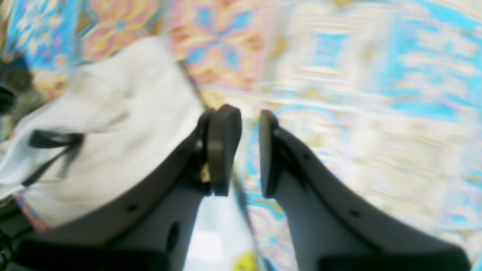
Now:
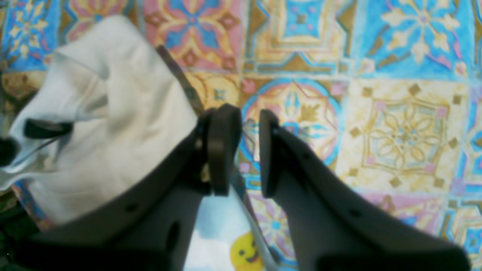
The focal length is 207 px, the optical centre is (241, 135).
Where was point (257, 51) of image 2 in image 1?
[277, 76]
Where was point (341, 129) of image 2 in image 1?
[346, 156]
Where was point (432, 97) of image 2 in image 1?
[434, 135]
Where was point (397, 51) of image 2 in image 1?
[410, 91]
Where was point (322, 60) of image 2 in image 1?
[339, 92]
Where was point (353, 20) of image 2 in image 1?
[374, 57]
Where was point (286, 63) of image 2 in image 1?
[304, 90]
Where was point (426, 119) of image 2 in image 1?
[424, 154]
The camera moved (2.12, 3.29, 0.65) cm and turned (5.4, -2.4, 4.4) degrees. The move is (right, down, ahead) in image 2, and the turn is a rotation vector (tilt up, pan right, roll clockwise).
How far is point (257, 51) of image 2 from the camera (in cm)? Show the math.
In image 1: (277, 76)
Lens distortion: small
Without the rotation = (277, 76) rotated by (-5.4, 2.4, -4.4) degrees = (281, 93)
Disparity in y = 93 - 51 = 42 px
Pixels from centre = 93 - 135 = -42 px
Depth = (focal length * move down - pixels from centre * move ahead) / disparity = (207 * 3.29 - (-42) * 0.65) / 42 = (681.03 - (-27.3)) / 42 = 708.33 / 42 = 16.9 cm
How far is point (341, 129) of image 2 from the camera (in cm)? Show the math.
In image 1: (346, 156)
Lens distortion: small
Without the rotation = (346, 156) rotated by (-5.4, 2.4, -4.4) degrees = (361, 168)
Disparity in y = 168 - 129 = 39 px
Pixels from centre = 168 - 135 = 33 px
Depth = (focal length * move down - pixels from centre * move ahead) / disparity = (207 * 3.29 - 33 * 0.65) / 39 = (681.03 - 21.45) / 39 = 659.58 / 39 = 16.9 cm
